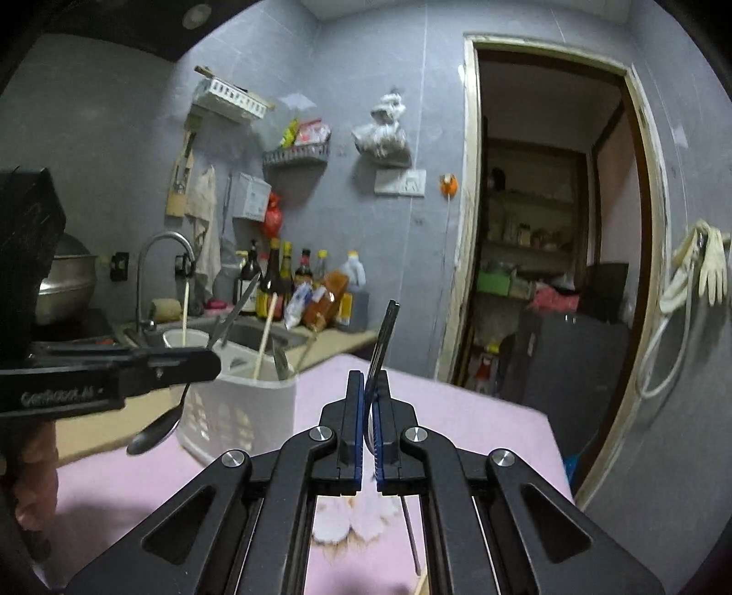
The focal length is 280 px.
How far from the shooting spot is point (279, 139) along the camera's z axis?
3.275 feet

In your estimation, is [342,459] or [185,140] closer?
[342,459]

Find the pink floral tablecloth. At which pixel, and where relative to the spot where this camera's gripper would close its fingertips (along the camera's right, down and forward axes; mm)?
(457, 425), offset (144, 149, 261)

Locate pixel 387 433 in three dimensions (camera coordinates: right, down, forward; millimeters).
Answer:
(7, 39, 80)

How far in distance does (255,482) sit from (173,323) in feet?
2.655

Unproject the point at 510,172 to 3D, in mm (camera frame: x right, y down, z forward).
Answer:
(1135, -1021, 1776)

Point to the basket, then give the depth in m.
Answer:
(238, 411), 0.206 m

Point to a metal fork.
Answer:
(384,340)

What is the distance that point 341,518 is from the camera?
203mm

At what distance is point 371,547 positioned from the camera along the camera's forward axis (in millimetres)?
174

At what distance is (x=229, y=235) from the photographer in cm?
91.1

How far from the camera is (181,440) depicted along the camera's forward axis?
9.82 inches

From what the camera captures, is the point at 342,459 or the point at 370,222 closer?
the point at 342,459

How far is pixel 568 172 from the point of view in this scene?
153.7 cm

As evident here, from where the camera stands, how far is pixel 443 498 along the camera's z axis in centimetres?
5.2

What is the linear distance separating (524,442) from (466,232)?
24.86 inches

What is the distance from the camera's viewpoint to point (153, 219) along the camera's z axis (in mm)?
627

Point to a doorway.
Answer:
(548, 234)

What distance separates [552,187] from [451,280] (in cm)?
163.9

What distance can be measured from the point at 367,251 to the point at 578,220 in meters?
1.714
